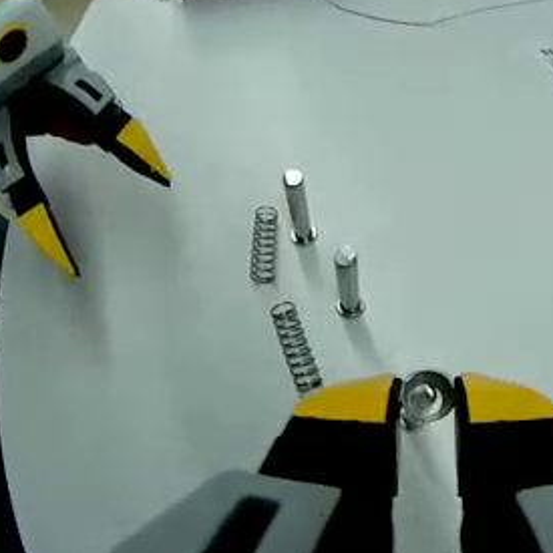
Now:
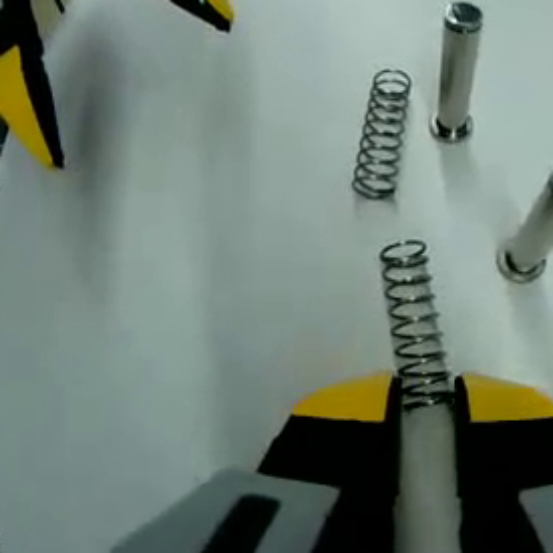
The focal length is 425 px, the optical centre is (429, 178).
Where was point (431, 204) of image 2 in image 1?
[298, 284]
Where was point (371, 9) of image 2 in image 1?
[249, 160]
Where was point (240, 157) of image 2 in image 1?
[181, 267]
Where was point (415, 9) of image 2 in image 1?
[278, 157]
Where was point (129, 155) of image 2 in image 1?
[106, 271]
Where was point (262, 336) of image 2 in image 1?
[210, 368]
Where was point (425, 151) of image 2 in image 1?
[290, 254]
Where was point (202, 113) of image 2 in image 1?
[151, 241]
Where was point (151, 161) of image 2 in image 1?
[123, 274]
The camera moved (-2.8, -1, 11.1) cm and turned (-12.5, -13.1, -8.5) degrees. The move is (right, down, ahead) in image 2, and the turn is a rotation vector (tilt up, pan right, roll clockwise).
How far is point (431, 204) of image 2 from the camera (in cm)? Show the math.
Match in image 1: (298, 284)
Lens distortion: too large to triangulate
Depth by eye ≈ 15.1 cm
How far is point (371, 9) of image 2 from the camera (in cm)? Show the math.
Match in image 1: (249, 160)
Lens distortion: too large to triangulate
Depth by eye ≈ 20.5 cm
